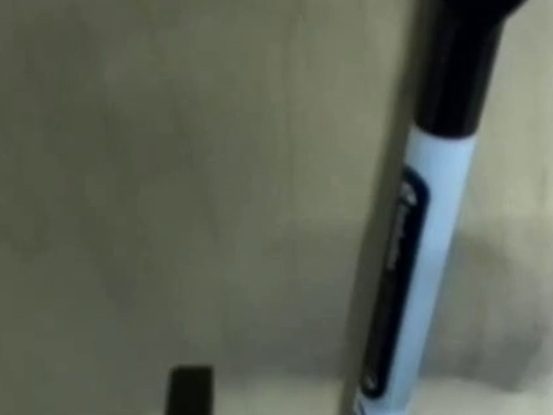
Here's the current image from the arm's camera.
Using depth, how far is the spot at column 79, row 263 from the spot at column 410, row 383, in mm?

66 millimetres.

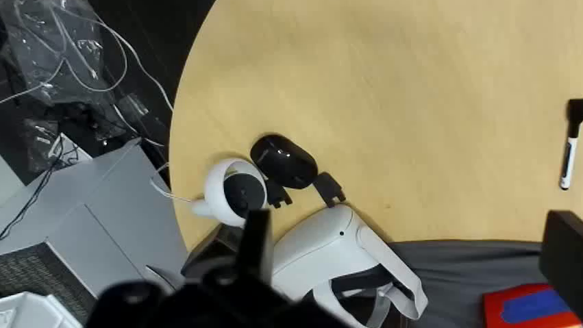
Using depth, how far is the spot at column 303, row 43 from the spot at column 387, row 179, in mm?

212 millimetres.

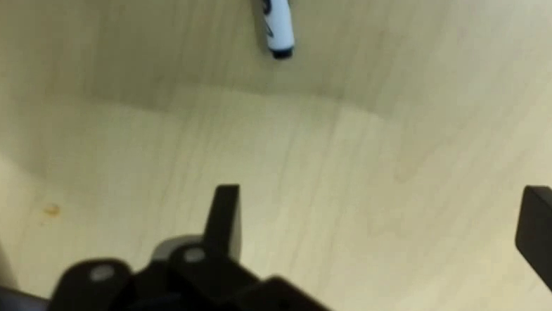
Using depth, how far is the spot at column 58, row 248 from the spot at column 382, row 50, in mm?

190 millimetres.

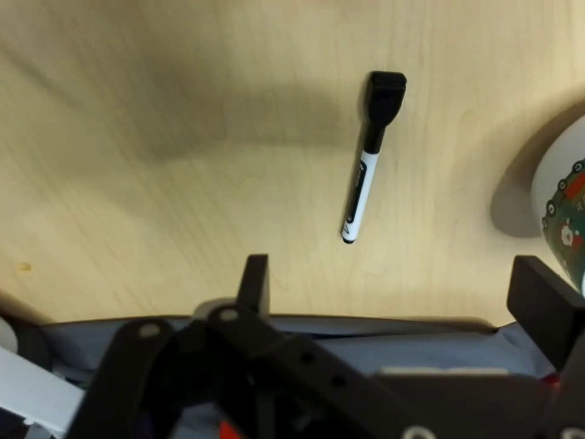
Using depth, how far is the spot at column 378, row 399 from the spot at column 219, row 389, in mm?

54 millimetres.

